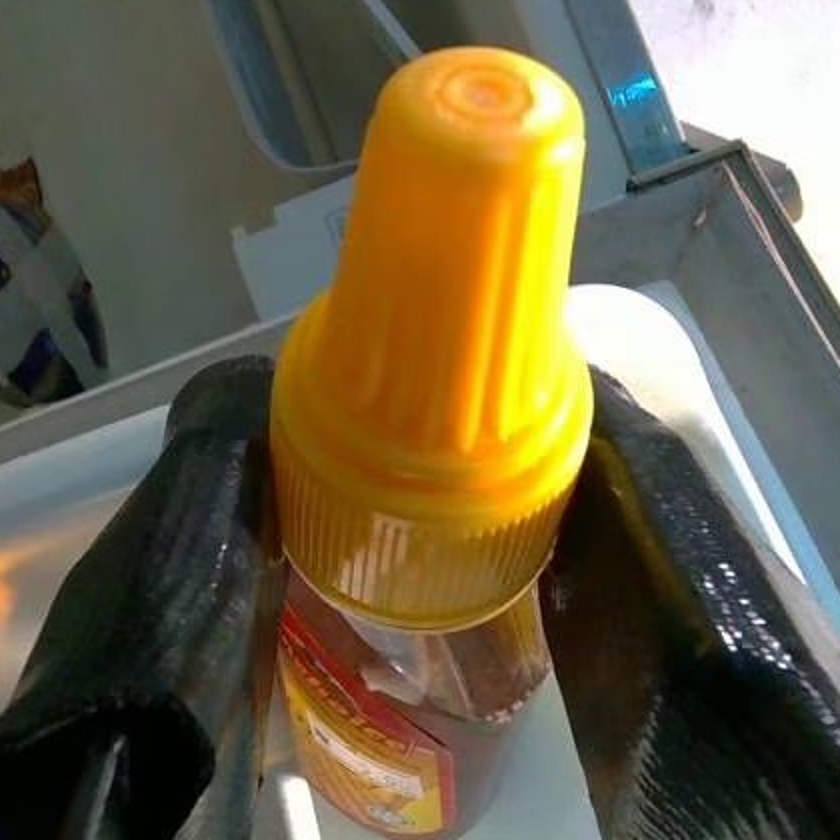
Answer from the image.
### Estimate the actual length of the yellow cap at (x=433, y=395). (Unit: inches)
About 2.0 inches

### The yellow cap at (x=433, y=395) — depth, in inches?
About 2.5 inches

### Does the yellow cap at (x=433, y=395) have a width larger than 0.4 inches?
Yes

